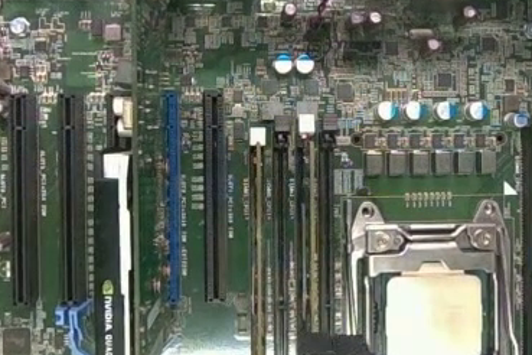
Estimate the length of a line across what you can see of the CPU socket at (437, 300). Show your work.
True size ≈ 7.5 cm
Opposite edges: (346, 300), (511, 300)
Size in the image = 511 − 346 = 165 px
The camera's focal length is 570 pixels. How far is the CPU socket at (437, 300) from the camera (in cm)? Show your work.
Distance = focal length × true size ÷ size in the image = 570 × 7.5 ÷ 165 = 25.9 cm
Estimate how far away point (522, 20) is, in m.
0.264
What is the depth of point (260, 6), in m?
0.255
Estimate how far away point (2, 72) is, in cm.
24.5
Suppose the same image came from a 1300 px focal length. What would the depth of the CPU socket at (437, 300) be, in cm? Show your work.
Distance = focal length × true size ÷ size in the image = 1300 × 7.5 ÷ 165 = 59.1 cm
